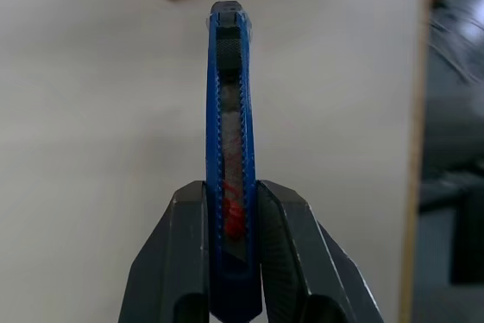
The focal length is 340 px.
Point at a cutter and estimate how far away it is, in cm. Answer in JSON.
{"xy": [231, 135], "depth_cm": 9.9}
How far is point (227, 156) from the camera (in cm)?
9.4
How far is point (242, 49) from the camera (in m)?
0.114
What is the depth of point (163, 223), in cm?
7.2
